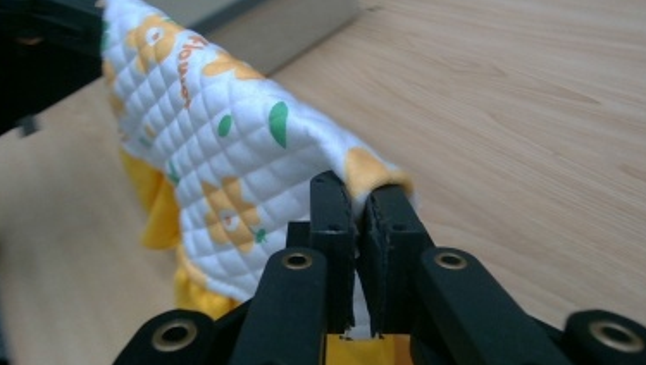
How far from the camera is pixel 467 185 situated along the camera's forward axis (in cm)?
25.4

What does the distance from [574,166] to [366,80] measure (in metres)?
0.187

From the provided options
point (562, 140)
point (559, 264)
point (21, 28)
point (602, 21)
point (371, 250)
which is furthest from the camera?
point (602, 21)

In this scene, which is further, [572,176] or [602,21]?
[602,21]

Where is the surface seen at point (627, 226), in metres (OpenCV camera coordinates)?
(0.172, 0.025, 0.213)

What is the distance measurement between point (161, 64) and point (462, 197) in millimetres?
195

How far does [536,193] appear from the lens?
0.239 m

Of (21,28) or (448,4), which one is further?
(448,4)

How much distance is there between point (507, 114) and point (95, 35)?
0.277 meters

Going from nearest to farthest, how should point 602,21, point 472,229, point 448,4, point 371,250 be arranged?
point 371,250, point 472,229, point 602,21, point 448,4

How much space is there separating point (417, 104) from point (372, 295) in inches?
10.32

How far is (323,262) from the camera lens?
69 mm

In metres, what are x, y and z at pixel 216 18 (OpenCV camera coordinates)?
(-0.092, -0.141, 0.317)

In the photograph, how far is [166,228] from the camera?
0.241m

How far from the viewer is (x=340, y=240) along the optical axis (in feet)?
0.249

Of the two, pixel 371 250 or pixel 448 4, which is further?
pixel 448 4

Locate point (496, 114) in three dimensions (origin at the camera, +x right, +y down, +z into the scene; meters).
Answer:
(0.135, -0.053, 0.291)

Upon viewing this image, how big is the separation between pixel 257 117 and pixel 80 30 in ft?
0.434

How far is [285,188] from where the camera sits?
12.5 cm

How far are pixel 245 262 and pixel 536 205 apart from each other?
0.183 metres

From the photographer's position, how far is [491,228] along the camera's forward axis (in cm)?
23.0

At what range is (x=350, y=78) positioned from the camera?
36.4 cm

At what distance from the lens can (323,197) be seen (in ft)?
0.296
